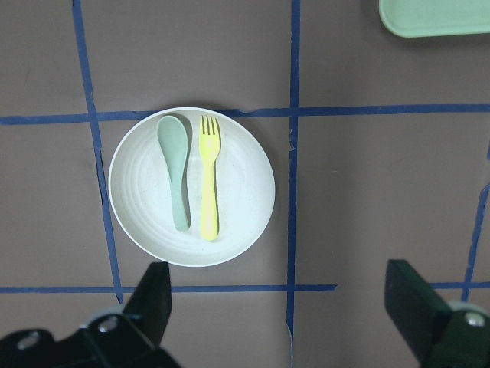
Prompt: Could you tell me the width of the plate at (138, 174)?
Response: 8 inches

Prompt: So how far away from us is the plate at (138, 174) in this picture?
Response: 17 inches

